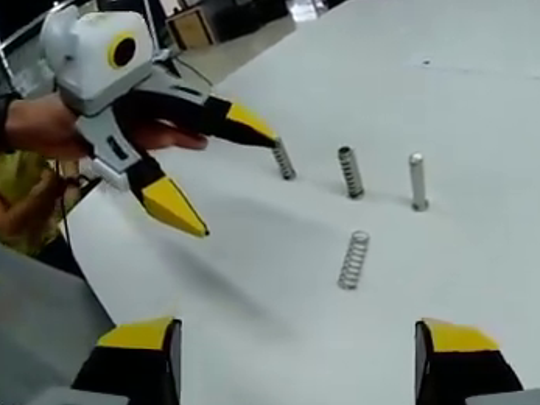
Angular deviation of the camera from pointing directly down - 51°
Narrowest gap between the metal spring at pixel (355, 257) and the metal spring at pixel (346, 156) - 4.6cm
